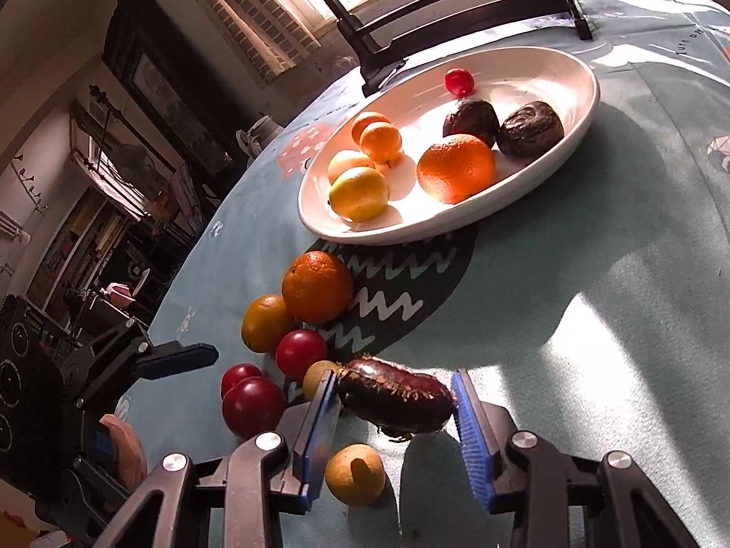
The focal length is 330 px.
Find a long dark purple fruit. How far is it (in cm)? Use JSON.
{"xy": [403, 403], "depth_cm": 9.9}
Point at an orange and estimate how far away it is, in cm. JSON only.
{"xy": [459, 165], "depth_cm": 15.9}
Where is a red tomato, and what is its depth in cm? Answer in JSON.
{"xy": [299, 351], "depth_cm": 17.3}
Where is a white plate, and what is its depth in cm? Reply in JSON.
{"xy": [512, 76], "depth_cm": 24.5}
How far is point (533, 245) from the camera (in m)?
0.154
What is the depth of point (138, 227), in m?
3.162
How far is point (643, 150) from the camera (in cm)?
14.1
